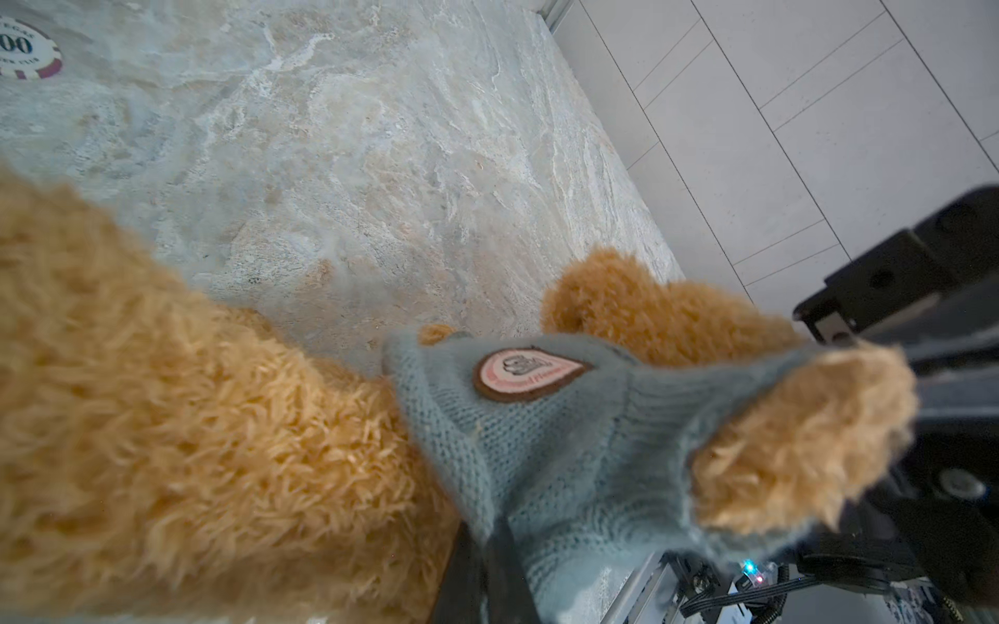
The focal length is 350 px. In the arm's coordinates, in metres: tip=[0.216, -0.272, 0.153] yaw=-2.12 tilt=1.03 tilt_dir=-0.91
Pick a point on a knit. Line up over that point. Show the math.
Knit: at (594, 514)
Going straight down, the gripper lands at: (350, 528)
Gap right in the picture: about 0.020 m
Gap up in the picture: about 0.004 m
Picture right, in the arm's axes = (cos(yaw), sin(yaw)) = (cos(-2.12), sin(-2.12)) = (-0.522, -0.853)
Picture up, in the arm's axes = (-sin(yaw), cos(yaw)) = (0.853, -0.522)
Move = gap right * picture right + gap up * picture up = 0.020 * (-0.522, -0.853) + 0.004 * (0.853, -0.522) = (-0.007, -0.019) m
Target = tip + move = (0.216, -0.272) + (-0.007, -0.019) = (0.209, -0.291) m
Length of the move = sqrt((-0.007)^2 + (-0.019)^2) = 0.02025 m
Lined up before moving (within 0.02 m)? 0.02025 >= 0.02, so no
